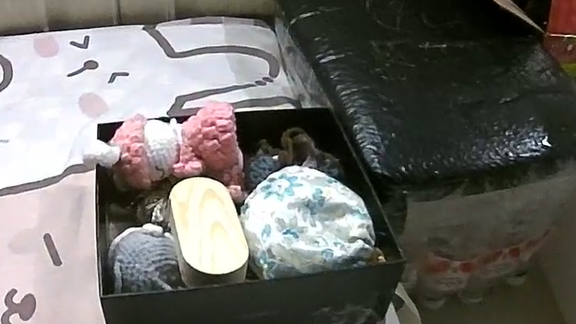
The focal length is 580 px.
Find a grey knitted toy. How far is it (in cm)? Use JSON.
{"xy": [141, 254], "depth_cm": 37.7}
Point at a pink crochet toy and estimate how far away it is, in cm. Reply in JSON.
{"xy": [206, 138], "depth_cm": 42.4}
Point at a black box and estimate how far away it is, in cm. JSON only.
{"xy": [250, 311], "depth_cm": 36.9}
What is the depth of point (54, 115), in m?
0.561
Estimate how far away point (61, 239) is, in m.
0.444
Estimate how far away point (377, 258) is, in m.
0.402
